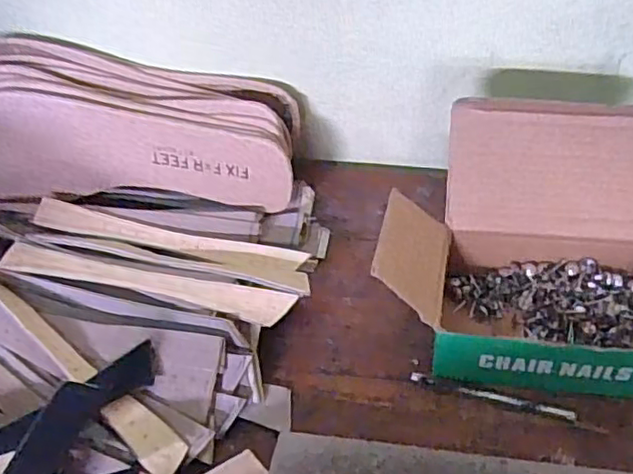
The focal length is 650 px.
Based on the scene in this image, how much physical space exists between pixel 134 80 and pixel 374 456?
29.1 centimetres

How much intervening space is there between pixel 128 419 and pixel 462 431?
0.559 feet

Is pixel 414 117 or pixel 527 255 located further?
pixel 414 117

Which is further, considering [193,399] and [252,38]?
[252,38]

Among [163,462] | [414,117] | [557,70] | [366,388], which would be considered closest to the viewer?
[163,462]

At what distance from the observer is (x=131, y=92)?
0.437 m

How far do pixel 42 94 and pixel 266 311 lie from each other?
20.7 cm

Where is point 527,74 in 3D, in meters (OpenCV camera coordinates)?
(0.130, -0.100, 0.394)

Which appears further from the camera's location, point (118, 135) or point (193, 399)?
point (118, 135)

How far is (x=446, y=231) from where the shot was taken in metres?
0.352

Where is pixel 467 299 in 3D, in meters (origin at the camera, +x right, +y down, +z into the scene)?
(0.087, 0.036, 0.368)

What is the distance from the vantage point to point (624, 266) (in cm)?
35.2

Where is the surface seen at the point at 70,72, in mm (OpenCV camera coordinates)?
(-160, -107, 437)

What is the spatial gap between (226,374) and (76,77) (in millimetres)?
226

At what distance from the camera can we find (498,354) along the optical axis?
1.053 feet

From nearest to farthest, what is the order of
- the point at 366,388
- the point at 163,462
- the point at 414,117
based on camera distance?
the point at 163,462, the point at 366,388, the point at 414,117

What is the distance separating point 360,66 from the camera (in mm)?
418

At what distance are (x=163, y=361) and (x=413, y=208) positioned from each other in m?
0.157

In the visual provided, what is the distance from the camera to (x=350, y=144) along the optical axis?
1.547 feet

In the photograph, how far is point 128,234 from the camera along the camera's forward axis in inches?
16.37

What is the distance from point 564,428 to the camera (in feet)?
1.055

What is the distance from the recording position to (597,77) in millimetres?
384

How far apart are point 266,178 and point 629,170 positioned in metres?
0.209
